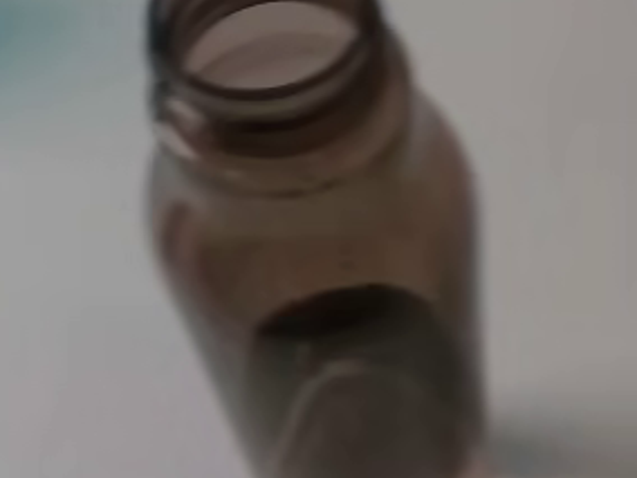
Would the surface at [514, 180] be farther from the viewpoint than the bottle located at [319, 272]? Yep.
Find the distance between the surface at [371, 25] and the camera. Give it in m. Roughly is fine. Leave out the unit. 0.23
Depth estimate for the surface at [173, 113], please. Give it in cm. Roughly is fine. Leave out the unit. 24
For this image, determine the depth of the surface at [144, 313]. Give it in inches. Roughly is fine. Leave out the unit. 18
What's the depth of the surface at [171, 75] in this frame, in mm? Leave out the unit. 232
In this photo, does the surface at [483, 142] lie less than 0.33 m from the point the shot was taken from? Nope.
